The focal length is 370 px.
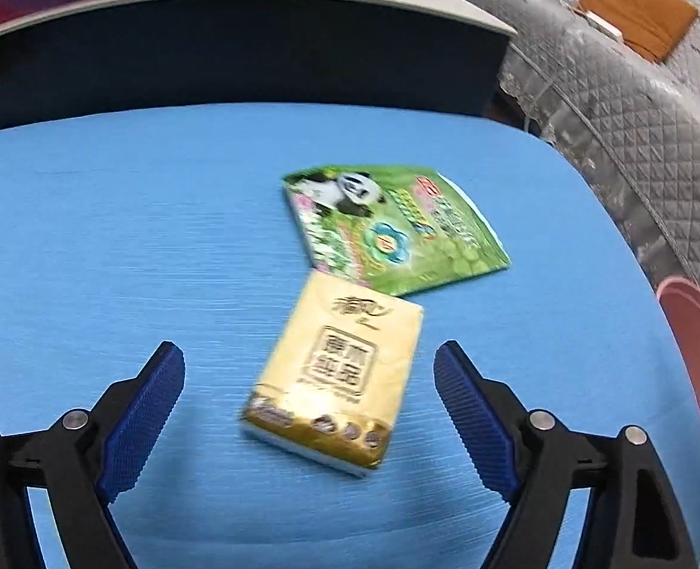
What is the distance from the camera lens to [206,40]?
22.3cm

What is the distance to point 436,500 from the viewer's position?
0.14 metres

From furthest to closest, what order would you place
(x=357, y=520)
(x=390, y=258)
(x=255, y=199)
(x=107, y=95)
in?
(x=107, y=95) > (x=255, y=199) > (x=390, y=258) > (x=357, y=520)

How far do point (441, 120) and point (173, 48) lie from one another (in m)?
0.24

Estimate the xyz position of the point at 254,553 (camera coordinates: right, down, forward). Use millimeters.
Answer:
(-33, 105, 110)

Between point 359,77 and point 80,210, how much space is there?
0.789 ft

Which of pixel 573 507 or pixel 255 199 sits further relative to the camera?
pixel 255 199

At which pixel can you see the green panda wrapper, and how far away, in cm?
[388, 228], 20.0 cm

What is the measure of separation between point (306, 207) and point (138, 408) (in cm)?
13.9

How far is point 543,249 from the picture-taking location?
0.23 m

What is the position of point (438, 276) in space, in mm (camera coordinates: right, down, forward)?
(47, -4, 193)

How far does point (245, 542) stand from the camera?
0.368ft

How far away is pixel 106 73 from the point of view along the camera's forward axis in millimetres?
219

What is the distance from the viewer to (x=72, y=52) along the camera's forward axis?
0.19 metres

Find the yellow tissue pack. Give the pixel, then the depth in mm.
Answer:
[341, 378], 130 mm

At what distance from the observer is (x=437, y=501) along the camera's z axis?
0.13 metres

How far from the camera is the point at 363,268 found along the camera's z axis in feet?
0.60

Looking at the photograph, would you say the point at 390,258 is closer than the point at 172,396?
No

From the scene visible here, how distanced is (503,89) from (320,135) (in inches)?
39.93
